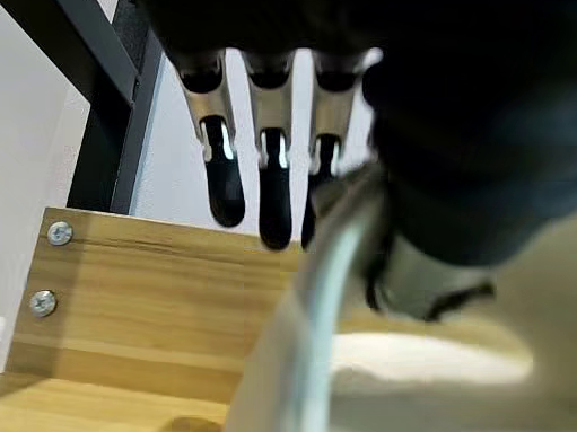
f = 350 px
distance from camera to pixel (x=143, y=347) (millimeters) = 132
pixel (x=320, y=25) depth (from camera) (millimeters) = 50
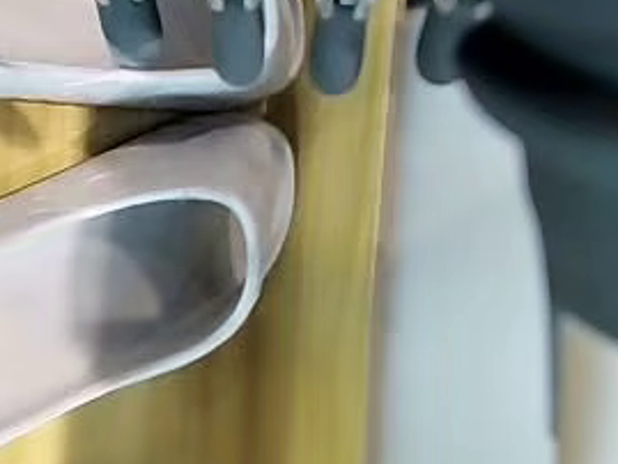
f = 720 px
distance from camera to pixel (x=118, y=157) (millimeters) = 277
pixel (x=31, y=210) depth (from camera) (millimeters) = 250
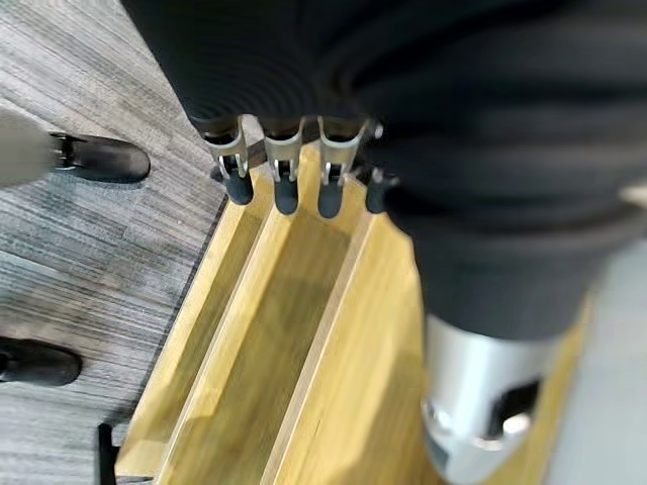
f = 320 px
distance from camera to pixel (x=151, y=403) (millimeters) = 481
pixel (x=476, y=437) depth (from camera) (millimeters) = 73
